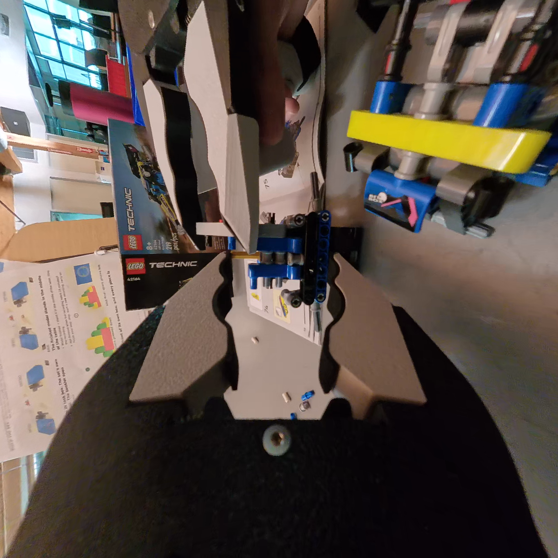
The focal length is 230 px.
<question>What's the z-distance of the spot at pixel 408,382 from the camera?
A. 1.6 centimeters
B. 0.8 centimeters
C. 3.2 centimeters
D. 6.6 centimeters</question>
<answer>D</answer>
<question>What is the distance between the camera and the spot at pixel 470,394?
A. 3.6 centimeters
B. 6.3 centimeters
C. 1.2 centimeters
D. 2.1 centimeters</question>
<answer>B</answer>
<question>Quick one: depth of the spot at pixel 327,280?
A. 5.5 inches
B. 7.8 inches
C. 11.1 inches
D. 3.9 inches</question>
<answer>A</answer>
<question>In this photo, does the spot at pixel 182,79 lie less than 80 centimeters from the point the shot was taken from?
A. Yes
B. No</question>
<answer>A</answer>
